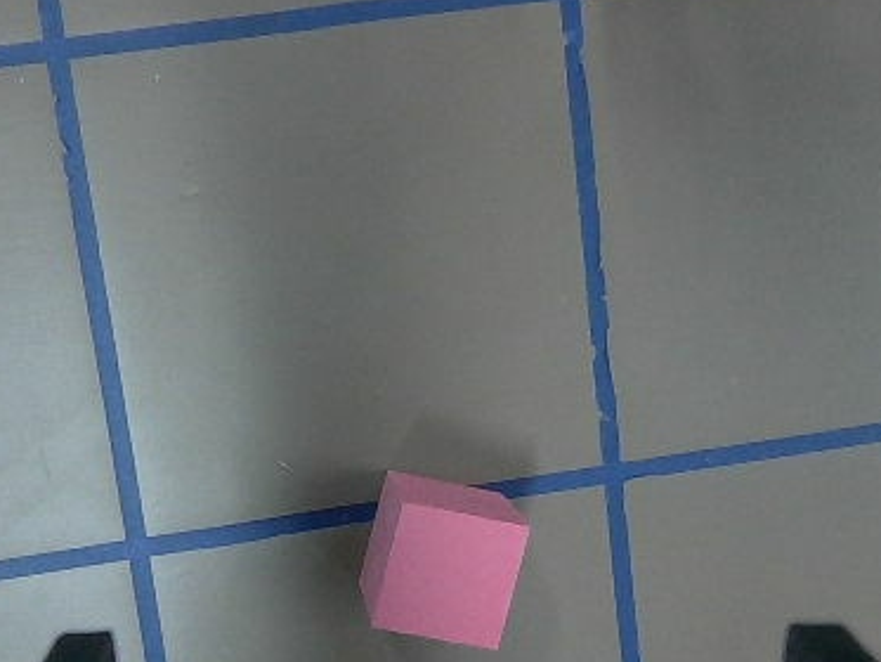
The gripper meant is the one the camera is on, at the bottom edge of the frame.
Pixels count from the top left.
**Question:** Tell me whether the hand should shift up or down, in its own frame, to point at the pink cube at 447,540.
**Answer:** It's down.

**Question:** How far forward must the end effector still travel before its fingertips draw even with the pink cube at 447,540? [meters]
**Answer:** About 0.312 m along the axis.

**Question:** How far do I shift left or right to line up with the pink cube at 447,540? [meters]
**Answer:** 0.017 m to the right.

